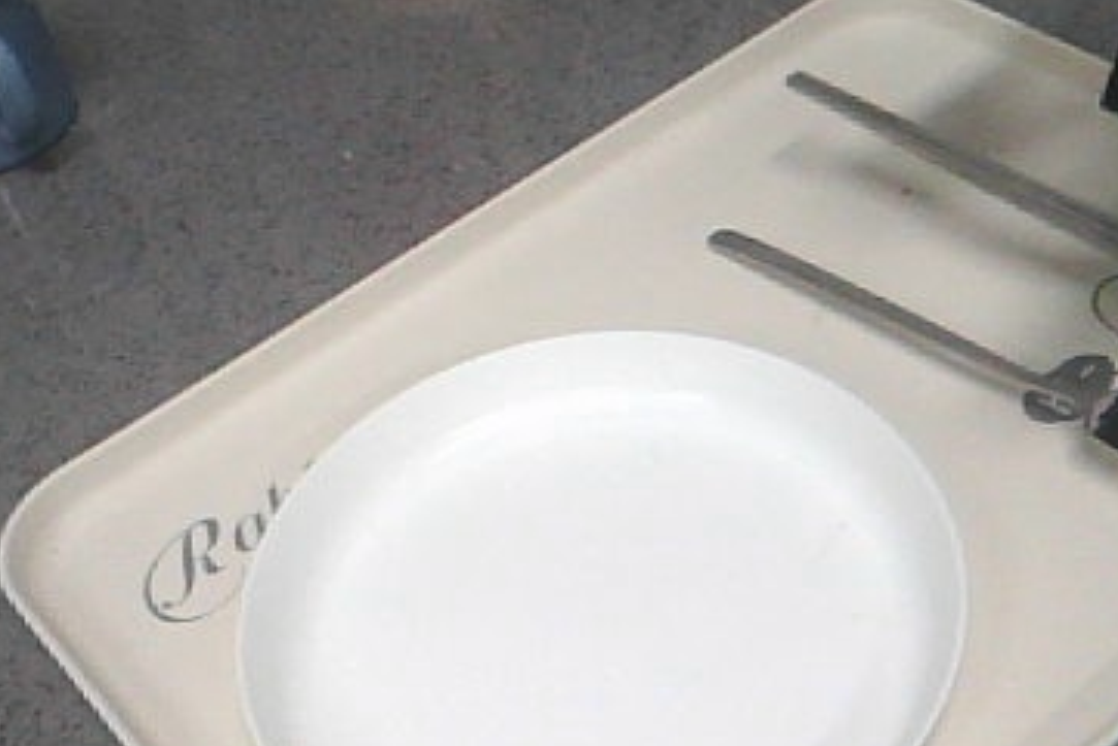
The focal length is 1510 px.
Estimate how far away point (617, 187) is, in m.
0.513
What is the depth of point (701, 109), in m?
0.532
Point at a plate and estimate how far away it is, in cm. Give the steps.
Pixel: (611, 577)
Edge pixels: (240, 626), (961, 626)
Size in pixels = 961 - 240 = 721 px
Actual size ≈ 18.2 cm
Distance from the camera = focal length × actual size / size in pixels = 1510 × 18.2 / 721 = 38.1 cm
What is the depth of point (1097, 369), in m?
0.430
